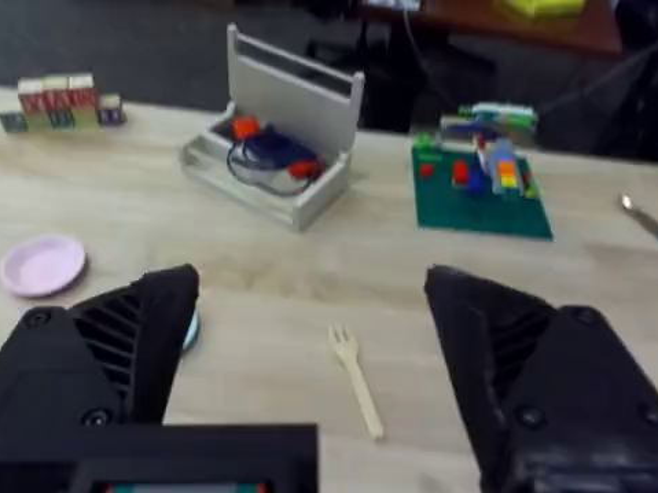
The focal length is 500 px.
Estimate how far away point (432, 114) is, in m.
2.341
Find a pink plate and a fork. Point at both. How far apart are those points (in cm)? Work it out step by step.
Pink plate: pixel (43, 265), depth ~ 51.5 cm
Fork: pixel (345, 344), depth ~ 47.7 cm
Gap in the image plane ~ 31.6 cm
Depth gap = 51.5 - 47.7 = 3.8 cm
Distance = sqrt(gap in the image plane**2 + depth gap**2) = sqrt(31.6**2 + 3.8**2) = 31.8 cm
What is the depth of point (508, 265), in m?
0.569
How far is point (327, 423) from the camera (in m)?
0.427
